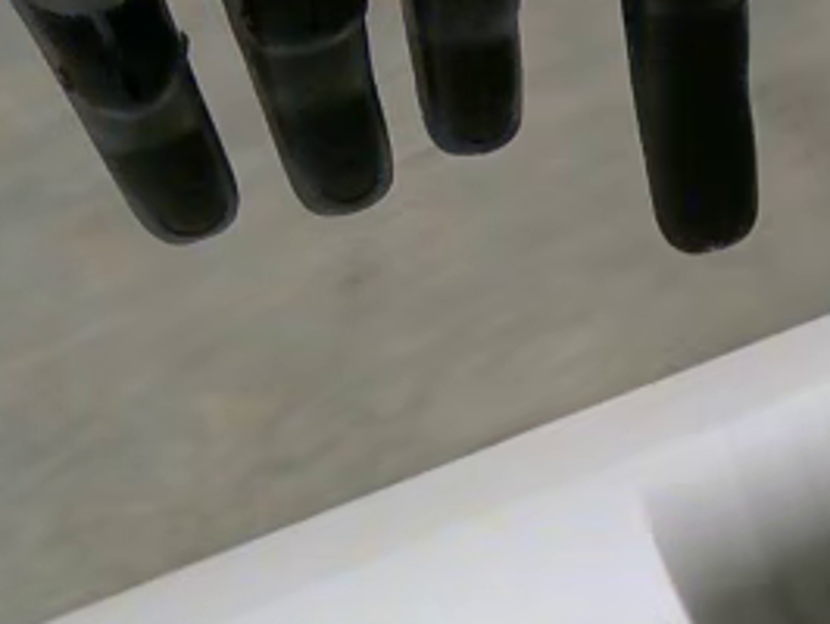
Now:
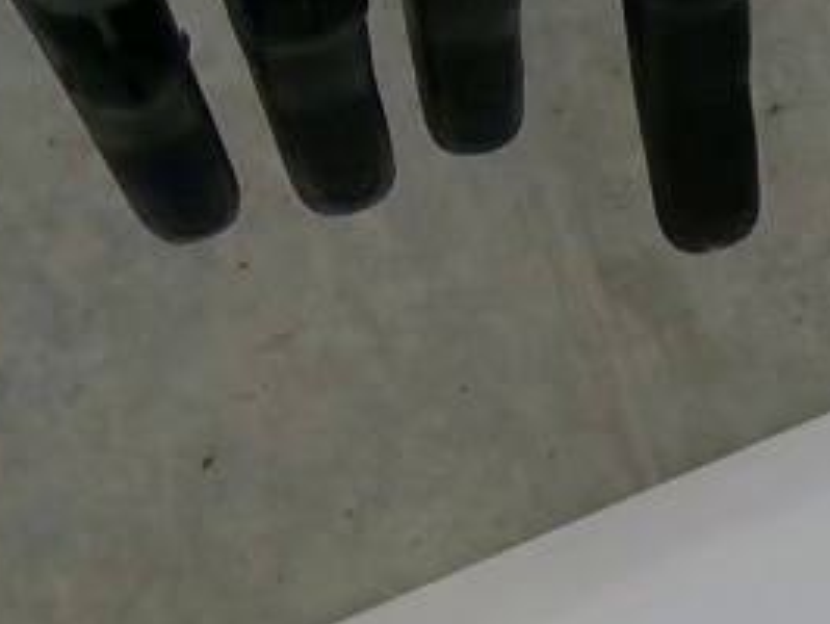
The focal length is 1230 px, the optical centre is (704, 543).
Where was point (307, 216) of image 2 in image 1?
hidden
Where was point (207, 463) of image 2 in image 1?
[351, 284]
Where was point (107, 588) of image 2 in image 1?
[254, 407]
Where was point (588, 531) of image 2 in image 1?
[731, 368]
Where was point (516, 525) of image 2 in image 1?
[657, 360]
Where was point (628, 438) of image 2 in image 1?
[776, 273]
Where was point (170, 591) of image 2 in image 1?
[313, 412]
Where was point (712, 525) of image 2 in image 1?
out of view
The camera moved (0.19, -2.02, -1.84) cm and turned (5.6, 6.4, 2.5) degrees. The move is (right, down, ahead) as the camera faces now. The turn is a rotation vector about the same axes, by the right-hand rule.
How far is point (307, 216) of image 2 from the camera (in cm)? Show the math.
Match in image 1: hidden, so can't triangulate
Depth by eye ~ 59.2 cm
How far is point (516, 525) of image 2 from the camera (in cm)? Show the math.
Match in image 1: (657, 360)
Lens distortion: small
With the camera's turn undone = (657, 360) rotated by (-5.6, -6.4, -2.5) degrees = (514, 485)
Disparity in y = 485 - 525 = -40 px
Pixels from centre = 485 - 543 = -58 px
Depth = (focal length * move down - pixels from centre * move ahead) / disparity = (1230 * (-2.02) - (-58) * (-1.84)) / (-40) = (-2484.6 - 106.72) / (-40) = -2591.32 / (-40) = 64.8 cm
